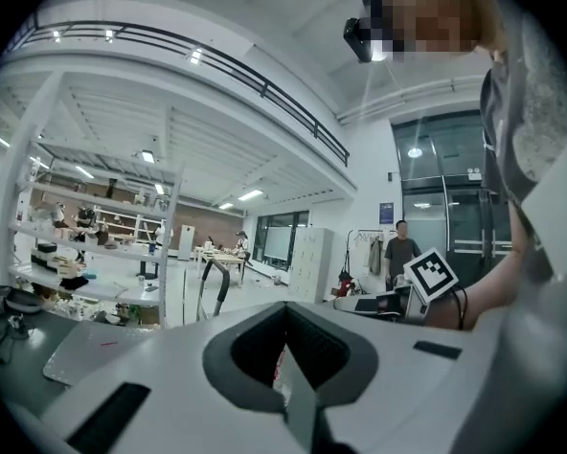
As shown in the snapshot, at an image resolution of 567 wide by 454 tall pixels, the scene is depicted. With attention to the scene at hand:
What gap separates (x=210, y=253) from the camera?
3702mm

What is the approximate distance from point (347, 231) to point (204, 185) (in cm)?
426.3

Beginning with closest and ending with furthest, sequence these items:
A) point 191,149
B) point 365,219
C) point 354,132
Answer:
point 191,149, point 365,219, point 354,132

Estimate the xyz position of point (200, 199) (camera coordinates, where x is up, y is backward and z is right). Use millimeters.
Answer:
(1078, -5165, -3228)

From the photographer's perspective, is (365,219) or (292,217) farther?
(292,217)

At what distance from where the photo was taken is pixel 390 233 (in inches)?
91.06

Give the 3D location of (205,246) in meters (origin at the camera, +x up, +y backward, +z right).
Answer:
(-0.655, -4.492, -2.617)

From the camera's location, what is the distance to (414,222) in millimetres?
2381

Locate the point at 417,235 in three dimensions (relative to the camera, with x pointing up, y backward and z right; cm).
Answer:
(-15.1, -229.7, 266.1)

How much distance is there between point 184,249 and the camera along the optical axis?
16.608ft

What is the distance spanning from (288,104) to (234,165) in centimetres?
162.8

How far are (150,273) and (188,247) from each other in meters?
2.57

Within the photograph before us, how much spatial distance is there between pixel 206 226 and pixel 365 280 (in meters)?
5.62

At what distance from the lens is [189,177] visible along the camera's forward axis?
11.838 ft

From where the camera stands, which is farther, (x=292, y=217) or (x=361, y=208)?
(x=292, y=217)

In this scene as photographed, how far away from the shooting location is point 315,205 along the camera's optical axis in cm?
405.8

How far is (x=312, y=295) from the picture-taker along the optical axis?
3092 millimetres

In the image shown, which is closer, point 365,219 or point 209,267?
point 209,267

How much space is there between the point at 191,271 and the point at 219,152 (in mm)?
3617

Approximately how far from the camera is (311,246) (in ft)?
11.08

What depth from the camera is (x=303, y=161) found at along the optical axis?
2137 millimetres

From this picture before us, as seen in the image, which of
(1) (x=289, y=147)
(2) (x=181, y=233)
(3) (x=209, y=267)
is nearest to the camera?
(3) (x=209, y=267)

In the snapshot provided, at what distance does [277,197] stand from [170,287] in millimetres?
3895
